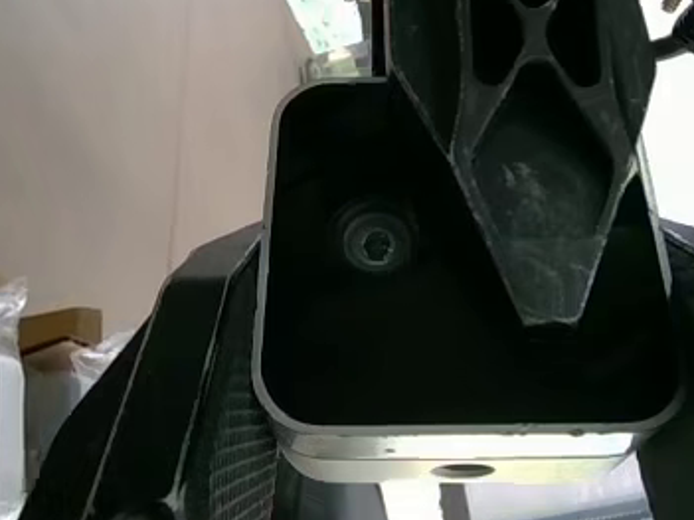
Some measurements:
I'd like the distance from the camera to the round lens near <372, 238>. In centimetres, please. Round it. I'd say 8 centimetres.
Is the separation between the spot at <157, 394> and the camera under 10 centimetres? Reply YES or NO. YES.
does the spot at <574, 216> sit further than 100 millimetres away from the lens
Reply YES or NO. NO.
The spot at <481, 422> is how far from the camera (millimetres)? 75 millimetres or so.
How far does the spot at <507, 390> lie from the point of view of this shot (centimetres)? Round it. Its depth is about 8 centimetres.
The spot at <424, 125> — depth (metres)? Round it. The depth is 0.08 metres.
